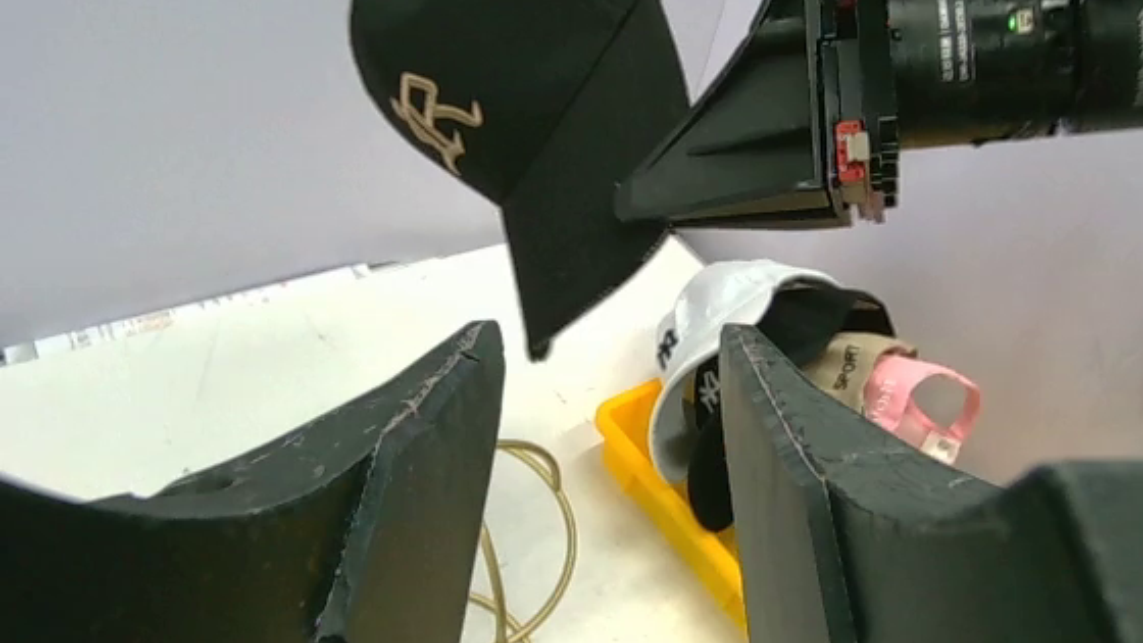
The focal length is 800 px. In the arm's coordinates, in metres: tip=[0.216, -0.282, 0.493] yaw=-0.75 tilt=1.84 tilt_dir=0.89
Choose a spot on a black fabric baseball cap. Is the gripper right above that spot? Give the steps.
Black fabric baseball cap: at (511, 33)
Spot straight below the gripper: below the image
Offset right in the image ~ -0.043 m
Offset up in the image ~ 0.206 m
Image right, in the arm's axes = (cos(yaw), sin(yaw)) = (cos(-0.75), sin(-0.75)) = (0.732, -0.682)
Image up, in the arm's axes = (-sin(yaw), cos(yaw)) = (0.682, 0.732)
Move = offset right * image right + offset up * image up = -0.043 * (0.732, -0.682) + 0.206 * (0.682, 0.732) = (0.109, 0.180) m
Target = tip + move = (0.216, -0.282) + (0.109, 0.180) = (0.325, -0.102) m
Distance to move = sqrt(0.109**2 + 0.180**2) = 0.210 m
Lined up (within 0.02 m)? 0.210 >= 0.02, so no
